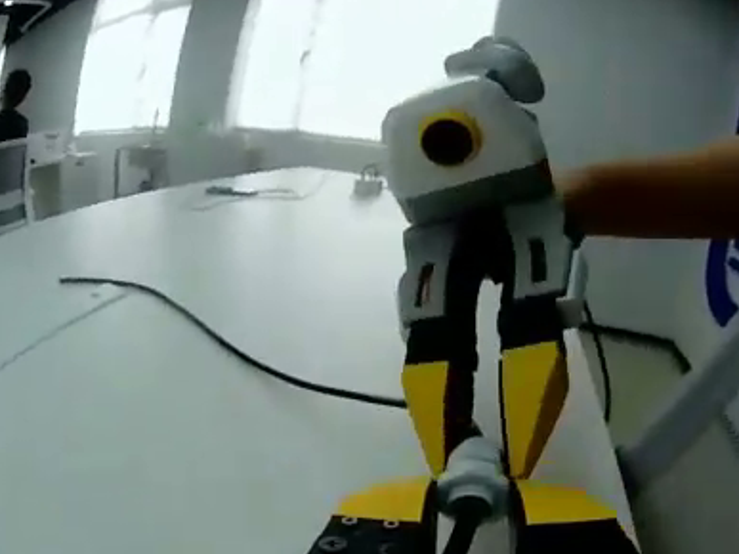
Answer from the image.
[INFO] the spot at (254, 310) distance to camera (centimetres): 47
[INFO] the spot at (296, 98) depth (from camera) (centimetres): 255
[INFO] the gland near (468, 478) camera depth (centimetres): 11
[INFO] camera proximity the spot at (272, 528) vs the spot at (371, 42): spot at (272, 528)
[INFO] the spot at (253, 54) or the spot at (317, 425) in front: spot at (317, 425)
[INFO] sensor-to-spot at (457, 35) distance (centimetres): 209
